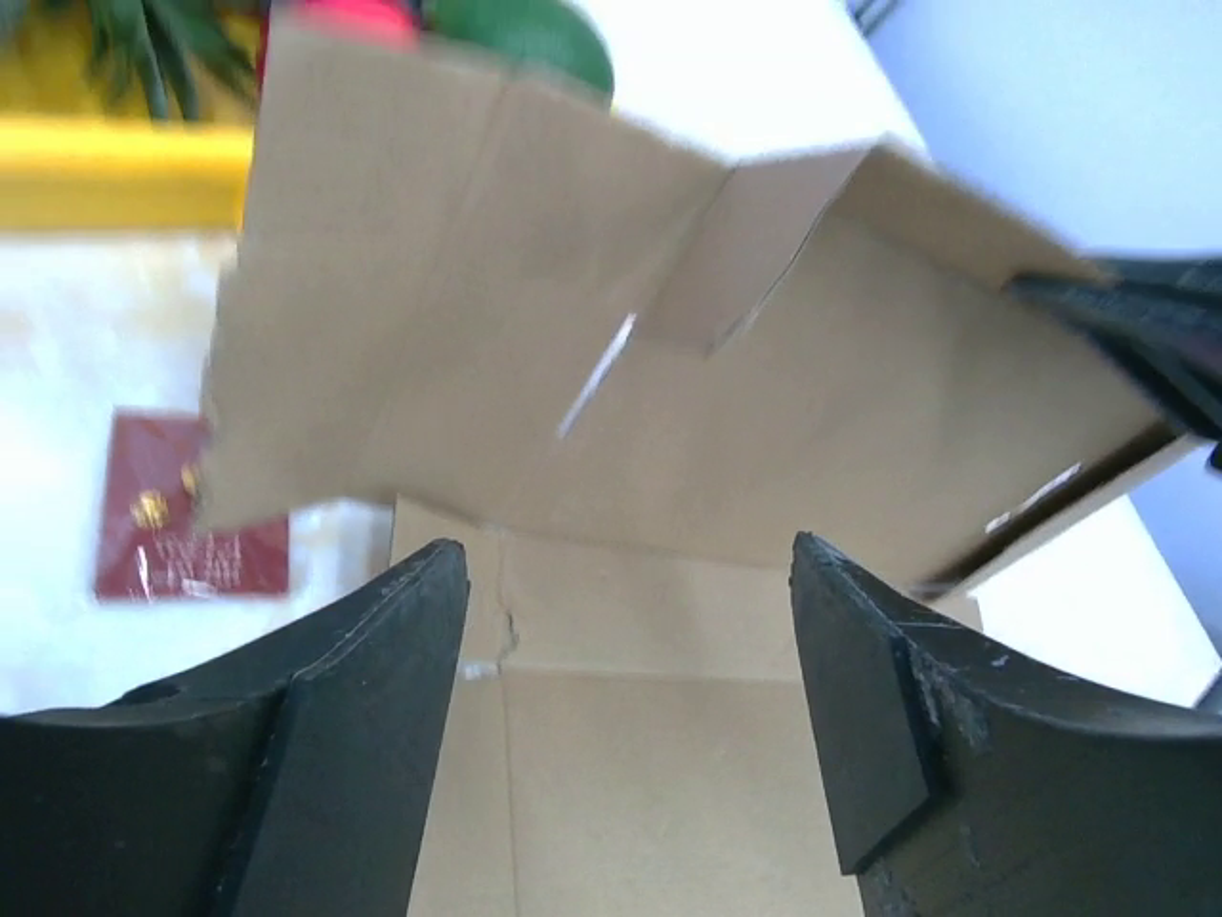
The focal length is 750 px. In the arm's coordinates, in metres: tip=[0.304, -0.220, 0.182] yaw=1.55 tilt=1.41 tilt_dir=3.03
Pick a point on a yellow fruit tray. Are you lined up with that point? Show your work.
Yellow fruit tray: pixel (86, 167)
Going straight down, the gripper lands at: (404, 703)
Gap right in the image ≈ -0.143 m
Gap up in the image ≈ 0.142 m
Image right, in the arm's axes = (cos(yaw), sin(yaw)) = (cos(1.55), sin(1.55)) = (0.021, 1.000)
Image up, in the arm's axes = (-sin(yaw), cos(yaw)) = (-1.000, 0.021)
Move = gap right * image right + gap up * image up = -0.143 * (0.021, 1.000) + 0.142 * (-1.000, 0.021) = (-0.145, -0.140) m
Target = tip + move = (0.304, -0.220) + (-0.145, -0.140) = (0.159, -0.360) m
Length of the move = sqrt((-0.145)^2 + (-0.140)^2) = 0.202 m
Lined up (within 0.02 m)? 0.202 >= 0.02, so no
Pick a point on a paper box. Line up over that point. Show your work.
Paper box: pixel (625, 358)
Going straight down, the gripper lands at: (404, 703)
Gap right in the image ≈ 0.034 m
Gap up in the image ≈ 0.102 m
Image right, in the arm's axes = (cos(yaw), sin(yaw)) = (cos(1.55), sin(1.55)) = (0.021, 1.000)
Image up, in the arm's axes = (-sin(yaw), cos(yaw)) = (-1.000, 0.021)
Move = gap right * image right + gap up * image up = 0.034 * (0.021, 1.000) + 0.102 * (-1.000, 0.021) = (-0.101, 0.036) m
Target = tip + move = (0.304, -0.220) + (-0.101, 0.036) = (0.203, -0.184) m
Length of the move = sqrt((-0.101)^2 + 0.036^2) = 0.107 m
Lined up already (within 0.02 m)? 0.107 >= 0.02, so no
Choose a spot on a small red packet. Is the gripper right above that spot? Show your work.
Small red packet: pixel (155, 554)
Going straight down, the gripper lands at: (404, 703)
Gap right in the image ≈ -0.093 m
Gap up in the image ≈ 0.037 m
Image right, in the arm's axes = (cos(yaw), sin(yaw)) = (cos(1.55), sin(1.55)) = (0.021, 1.000)
Image up, in the arm's axes = (-sin(yaw), cos(yaw)) = (-1.000, 0.021)
Move = gap right * image right + gap up * image up = -0.093 * (0.021, 1.000) + 0.037 * (-1.000, 0.021) = (-0.039, -0.092) m
Target = tip + move = (0.304, -0.220) + (-0.039, -0.092) = (0.265, -0.312) m
Length of the move = sqrt((-0.039)^2 + (-0.092)^2) = 0.100 m
Lined up (within 0.02 m)? 0.100 >= 0.02, so no
